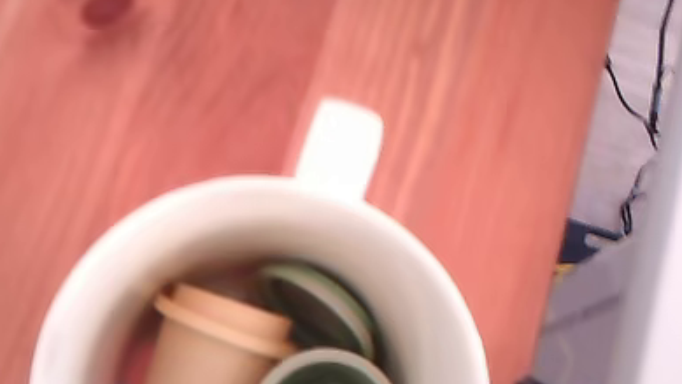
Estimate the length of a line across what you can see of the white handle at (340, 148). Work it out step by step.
Actual span ~ 1.6 cm
Endpoints: (305, 137), (376, 161)
Span in the image = sqrt((376 - 305)**2 + (161 - 137)**2) = 75 px
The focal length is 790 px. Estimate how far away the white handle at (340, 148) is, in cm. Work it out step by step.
Distance from the camera = focal length * actual span / span in the image = 790 * 1.6 / 75 = 16.9 cm
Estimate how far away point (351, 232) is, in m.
0.157
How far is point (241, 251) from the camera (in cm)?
18.5
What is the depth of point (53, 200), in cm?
22.4
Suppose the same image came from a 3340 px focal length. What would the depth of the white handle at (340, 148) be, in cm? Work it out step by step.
Distance from the camera = focal length * actual span / span in the image = 3340 * 1.6 / 75 = 71.3 cm
